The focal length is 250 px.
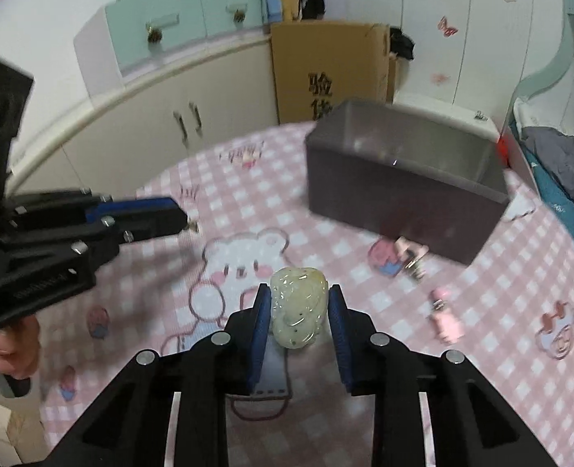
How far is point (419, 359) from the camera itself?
6.7 centimetres

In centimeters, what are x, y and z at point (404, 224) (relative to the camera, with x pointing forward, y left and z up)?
(16.3, -8.1, 0.6)

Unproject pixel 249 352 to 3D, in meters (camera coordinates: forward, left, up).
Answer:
(0.076, 0.013, -0.039)

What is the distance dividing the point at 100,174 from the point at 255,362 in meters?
0.669

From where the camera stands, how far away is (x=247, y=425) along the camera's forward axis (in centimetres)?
10.9

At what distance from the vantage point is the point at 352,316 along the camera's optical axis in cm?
9.4

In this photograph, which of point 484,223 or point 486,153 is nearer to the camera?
point 484,223

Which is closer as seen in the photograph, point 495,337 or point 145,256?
point 495,337

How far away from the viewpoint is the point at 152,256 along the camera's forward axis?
193 mm

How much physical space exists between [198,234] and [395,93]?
1438 mm

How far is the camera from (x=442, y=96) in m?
1.171

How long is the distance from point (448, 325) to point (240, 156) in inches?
10.13

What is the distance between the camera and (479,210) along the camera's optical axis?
12.0 cm

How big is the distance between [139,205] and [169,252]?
77 millimetres

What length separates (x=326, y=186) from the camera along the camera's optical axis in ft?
0.580

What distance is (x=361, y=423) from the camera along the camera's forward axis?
103mm

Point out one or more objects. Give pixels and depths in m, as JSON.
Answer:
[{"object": "pale carved jade pendant", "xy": [297, 307], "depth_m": 0.121}]

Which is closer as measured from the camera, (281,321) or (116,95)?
(281,321)
